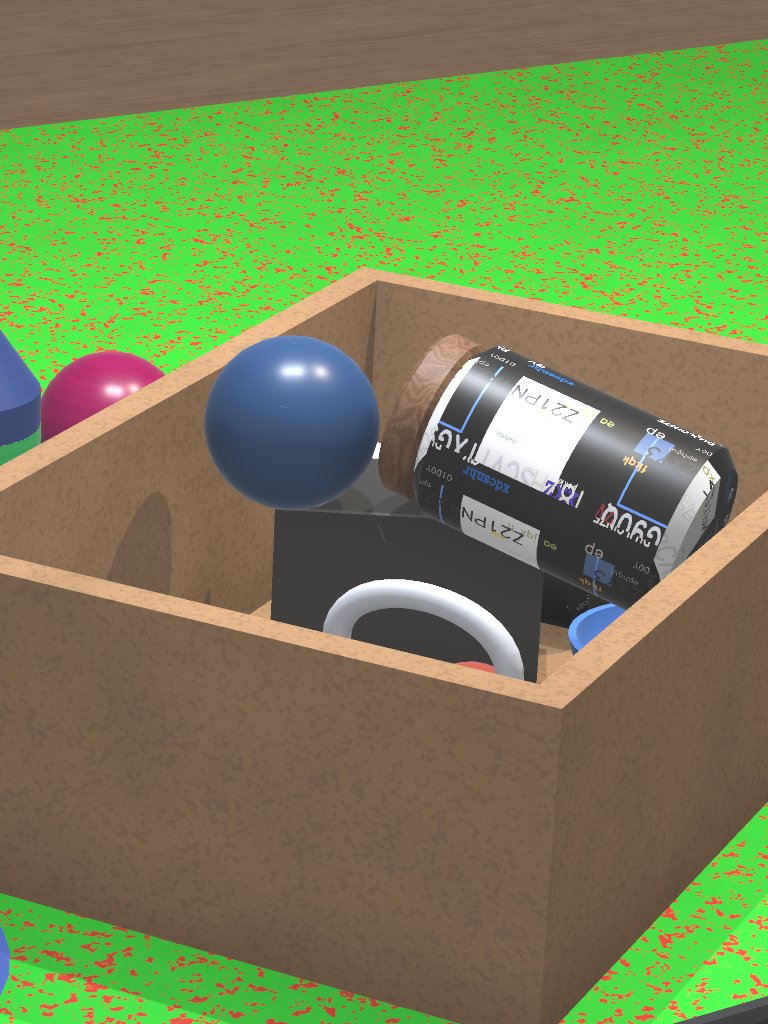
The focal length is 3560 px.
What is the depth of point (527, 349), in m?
1.499
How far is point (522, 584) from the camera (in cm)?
137.3
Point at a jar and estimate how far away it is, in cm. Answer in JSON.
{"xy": [553, 469], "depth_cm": 129.8}
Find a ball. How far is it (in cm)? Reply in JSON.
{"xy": [291, 422], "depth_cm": 132.3}
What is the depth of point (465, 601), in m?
1.217
